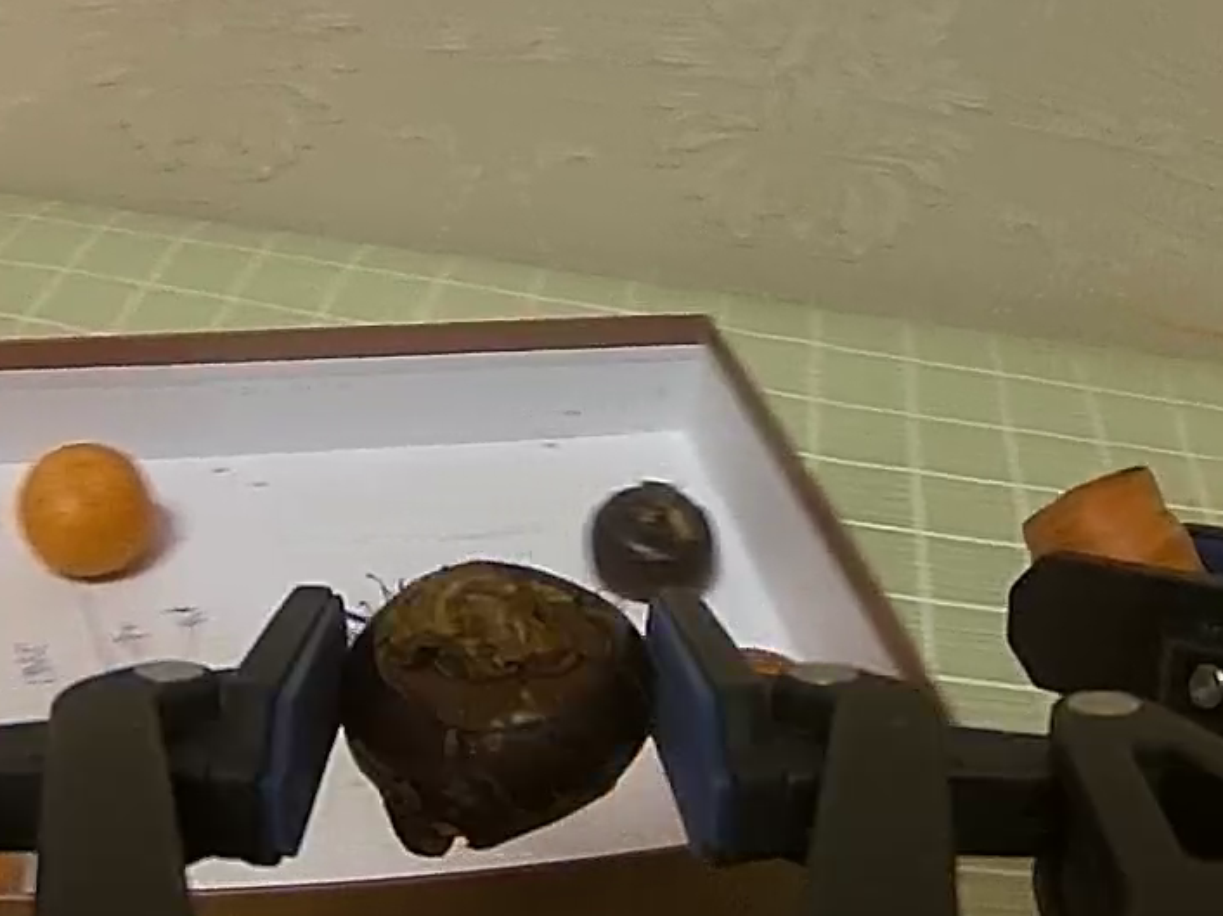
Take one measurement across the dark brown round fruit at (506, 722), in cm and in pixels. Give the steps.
Real span ≈ 3.1 cm
Endpoints: (446, 568), (547, 826)
Span in pixels = √((547 - 446)² + (826 - 568)²) = 277 px
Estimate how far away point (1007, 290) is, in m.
0.526
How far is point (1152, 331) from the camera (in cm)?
51.9
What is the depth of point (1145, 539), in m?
0.158
